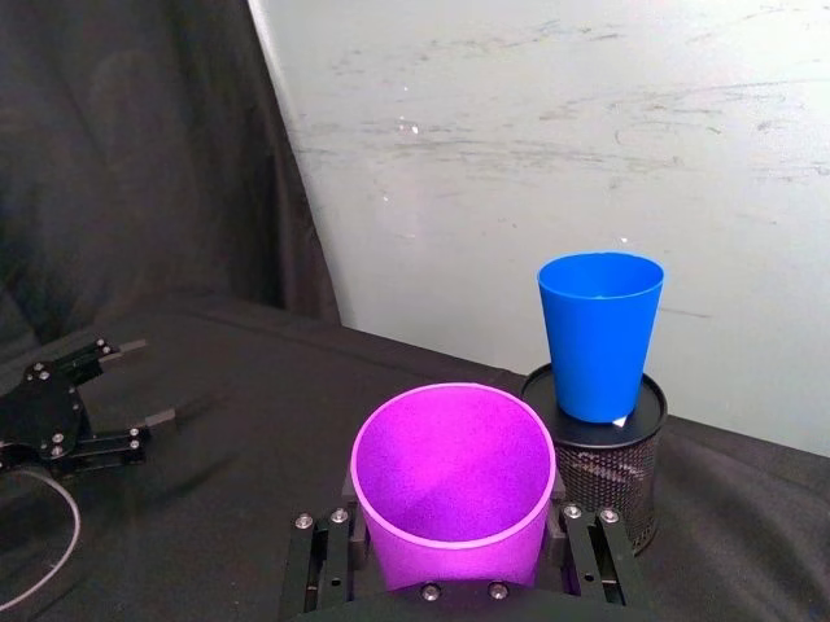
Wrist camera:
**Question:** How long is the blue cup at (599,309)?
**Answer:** Estimated 3.8 in.

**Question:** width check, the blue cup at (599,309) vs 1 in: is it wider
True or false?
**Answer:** True

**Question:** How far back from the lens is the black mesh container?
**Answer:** The depth is 10.6 in.

